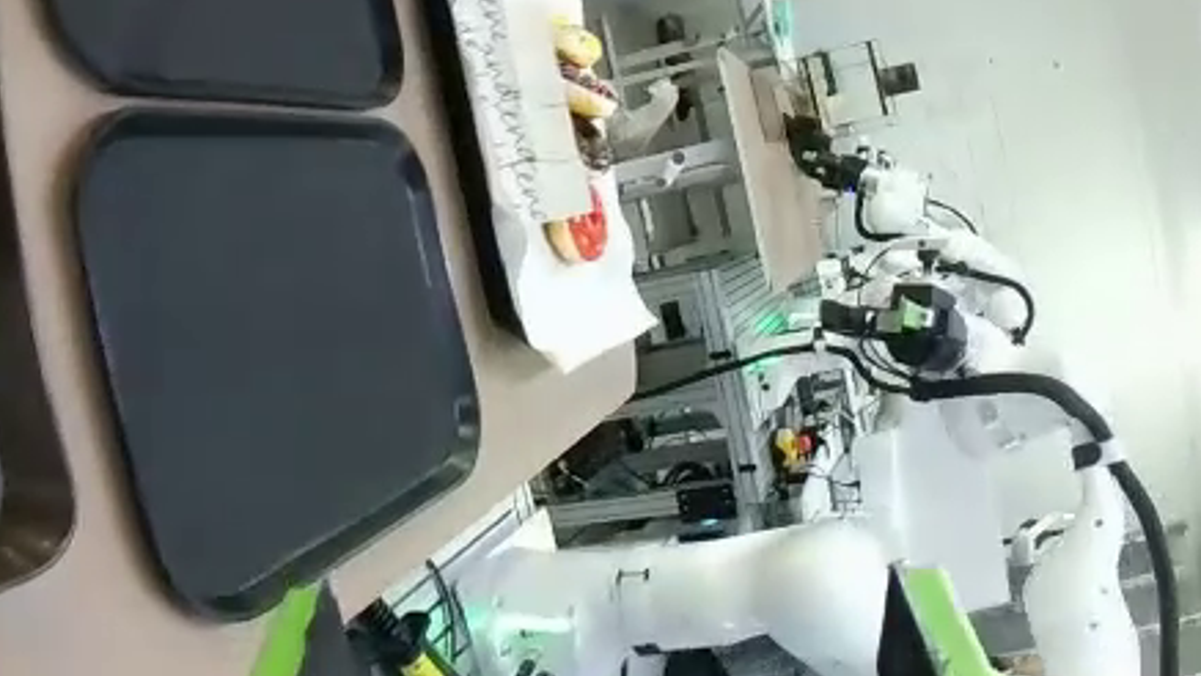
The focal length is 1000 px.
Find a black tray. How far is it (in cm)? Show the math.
Position in the image: (262, 254)
Edge pixels: (227, 117), (333, 561)
Size in pixels = sqrt((333 - 227)^2 + (561 - 117)^2) = 456 px
Actual size ≈ 25.9 cm
Distance = focal length * actual size / size in pixels = 1000 * 25.9 / 456 = 56.8 cm
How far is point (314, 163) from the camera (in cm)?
61.2
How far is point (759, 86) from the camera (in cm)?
274.1
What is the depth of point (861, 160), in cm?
261.8
